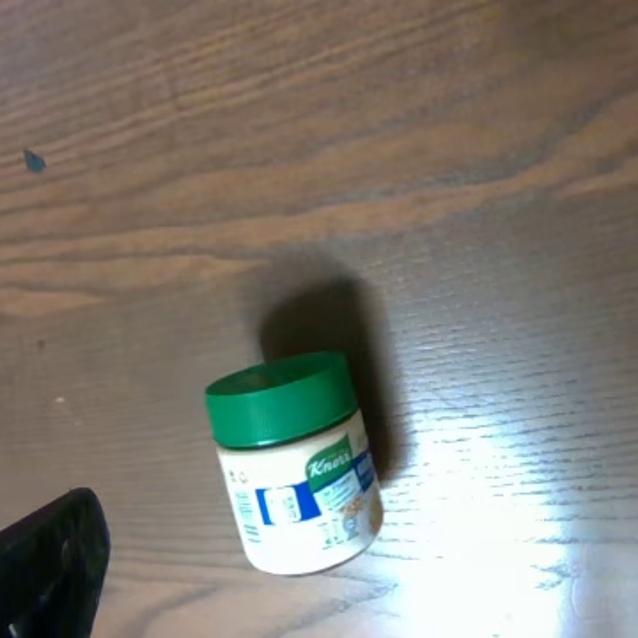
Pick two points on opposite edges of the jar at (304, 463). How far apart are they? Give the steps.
Physical size: about 6.1 cm
Endpoints: (227, 484), (367, 447)
Size in pixels = sqrt((367 - 227)^2 + (484 - 447)^2) = 145 px
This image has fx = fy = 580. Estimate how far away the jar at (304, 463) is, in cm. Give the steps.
Distance = focal length * physical size / size in pixels = 580 * 6.1 / 145 = 24.4 cm
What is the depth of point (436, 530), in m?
0.290
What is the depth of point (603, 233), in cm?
24.1
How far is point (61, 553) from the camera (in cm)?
8.4
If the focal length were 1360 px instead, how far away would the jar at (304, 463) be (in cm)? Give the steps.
Distance = focal length * physical size / size in pixels = 1360 * 6.1 / 145 = 57.2 cm
